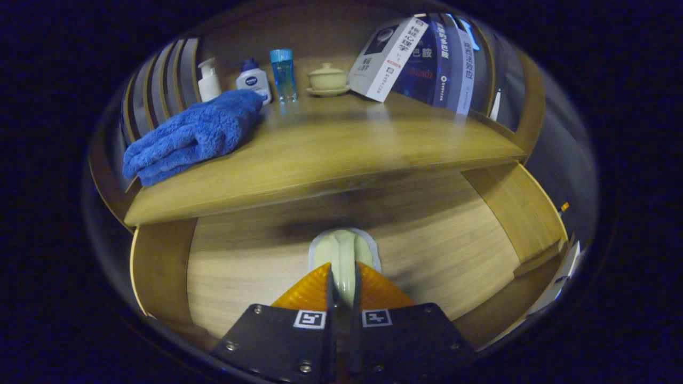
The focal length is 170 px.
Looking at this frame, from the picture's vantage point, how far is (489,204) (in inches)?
8.55

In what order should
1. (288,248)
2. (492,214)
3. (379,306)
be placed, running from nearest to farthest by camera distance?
(379,306) → (288,248) → (492,214)

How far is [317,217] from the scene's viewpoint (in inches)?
8.65

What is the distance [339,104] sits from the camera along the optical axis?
0.226m

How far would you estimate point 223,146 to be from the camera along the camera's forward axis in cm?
11.8

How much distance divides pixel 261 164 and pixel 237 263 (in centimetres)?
14.7

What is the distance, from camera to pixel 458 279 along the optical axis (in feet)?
0.488

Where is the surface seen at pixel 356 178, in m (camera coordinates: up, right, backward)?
(0.014, 0.007, -0.105)

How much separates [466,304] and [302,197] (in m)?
0.214

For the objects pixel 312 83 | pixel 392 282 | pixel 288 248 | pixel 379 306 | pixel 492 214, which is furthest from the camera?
pixel 312 83

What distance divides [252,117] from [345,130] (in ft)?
0.349

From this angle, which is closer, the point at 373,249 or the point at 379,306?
the point at 379,306

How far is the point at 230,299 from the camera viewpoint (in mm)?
132

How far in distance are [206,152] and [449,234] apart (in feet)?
0.937

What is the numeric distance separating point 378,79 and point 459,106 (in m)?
0.150

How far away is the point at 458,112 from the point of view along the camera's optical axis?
0.222 meters

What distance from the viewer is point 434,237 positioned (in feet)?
0.633

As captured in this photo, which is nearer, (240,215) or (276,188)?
(276,188)

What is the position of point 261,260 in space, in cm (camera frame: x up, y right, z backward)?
(-8.2, -9.7, -17.5)

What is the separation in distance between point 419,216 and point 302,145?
175 mm

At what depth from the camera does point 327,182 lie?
10.3 cm

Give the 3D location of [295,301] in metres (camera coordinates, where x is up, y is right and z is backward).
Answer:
(-0.067, -0.028, -0.080)

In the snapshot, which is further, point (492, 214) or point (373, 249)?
point (492, 214)
